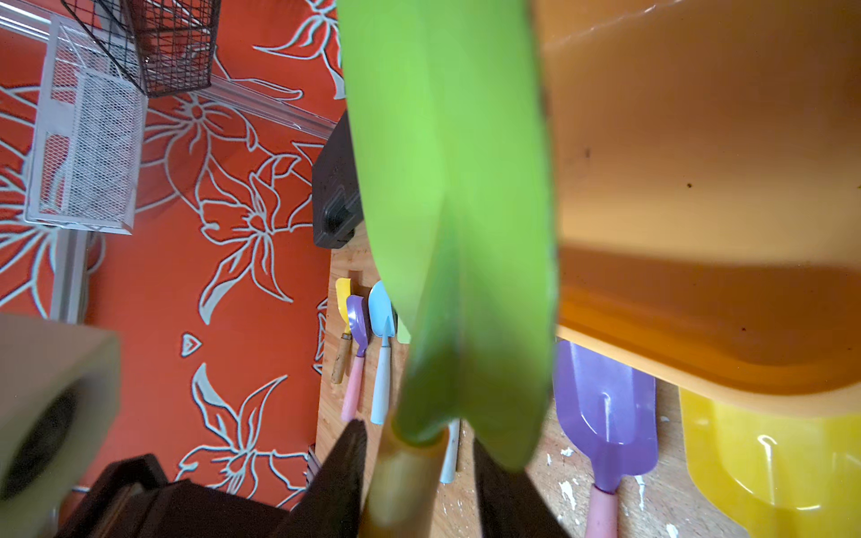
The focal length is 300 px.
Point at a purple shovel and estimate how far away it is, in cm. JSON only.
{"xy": [605, 393], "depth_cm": 22.8}
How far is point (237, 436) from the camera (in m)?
0.647
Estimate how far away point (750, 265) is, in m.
0.180
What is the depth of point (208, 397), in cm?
61.7
